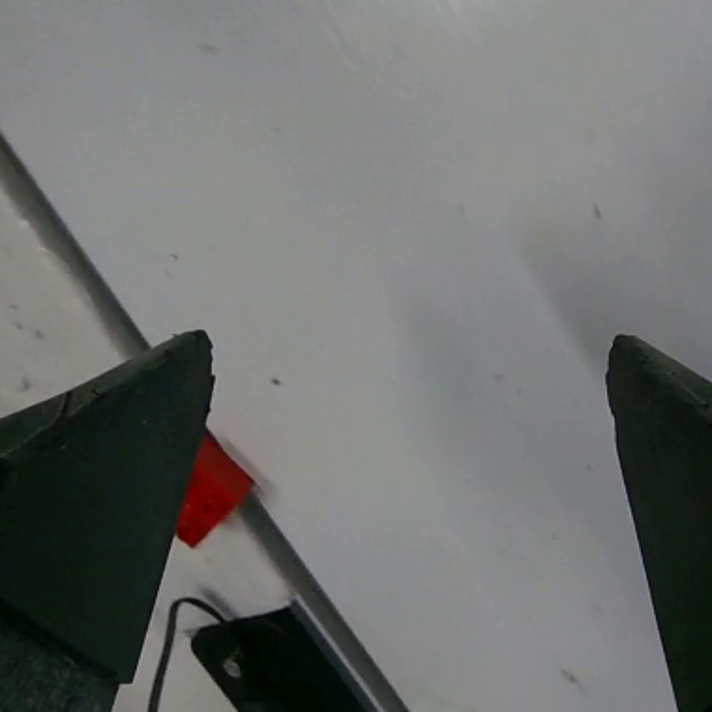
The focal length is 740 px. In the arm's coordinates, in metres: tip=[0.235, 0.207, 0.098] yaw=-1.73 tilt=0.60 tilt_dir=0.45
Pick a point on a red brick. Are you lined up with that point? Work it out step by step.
Red brick: at (212, 488)
Going straight down, the gripper lands at: (522, 216)
Error right in the image ~ -0.118 m
Error up in the image ~ -0.126 m
Image right, in the arm's axes = (cos(yaw), sin(yaw)) = (cos(-1.73), sin(-1.73)) = (-0.159, -0.987)
Image up, in the arm's axes = (-sin(yaw), cos(yaw)) = (0.987, -0.159)
Move = error right * image right + error up * image up = -0.118 * (-0.159, -0.987) + (-0.126) * (0.987, -0.159) = (-0.106, 0.136) m
Goal = tip + move = (0.235, 0.207) + (-0.106, 0.136) = (0.129, 0.343) m
Length of the move = sqrt((-0.106)**2 + 0.136**2) = 0.172 m
Lined up (within 0.02 m)? 0.172 >= 0.02, so no
